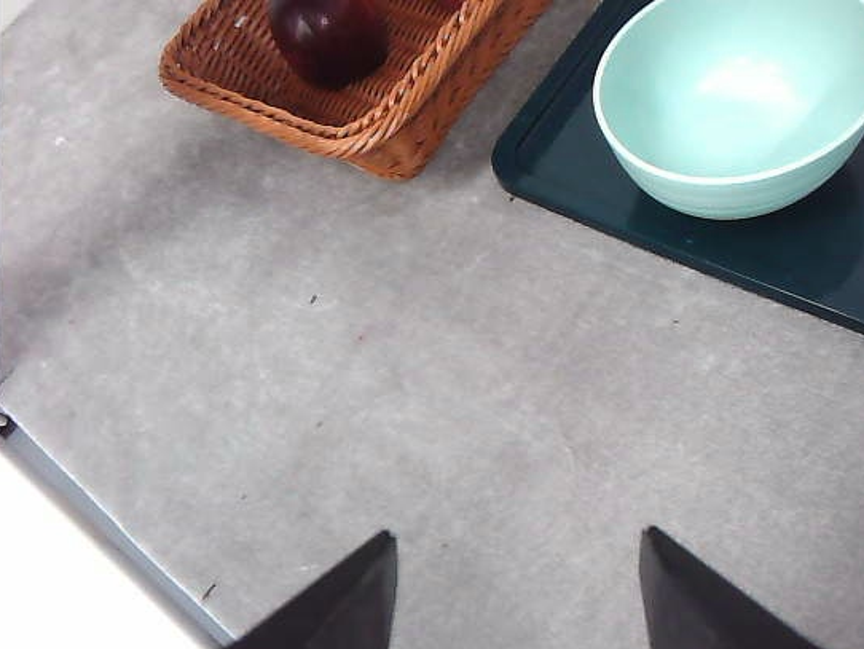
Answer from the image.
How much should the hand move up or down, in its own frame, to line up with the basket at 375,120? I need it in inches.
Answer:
up 2.5 inches
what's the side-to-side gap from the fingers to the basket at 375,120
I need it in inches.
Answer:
left 2.7 inches
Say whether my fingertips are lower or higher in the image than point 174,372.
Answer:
lower
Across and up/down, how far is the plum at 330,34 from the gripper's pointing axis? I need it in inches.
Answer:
left 4.2 inches, up 4.2 inches
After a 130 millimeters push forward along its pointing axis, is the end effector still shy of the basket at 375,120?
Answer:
yes
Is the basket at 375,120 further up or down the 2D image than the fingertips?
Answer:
up
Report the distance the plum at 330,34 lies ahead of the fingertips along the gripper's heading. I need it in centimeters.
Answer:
35.4 centimeters
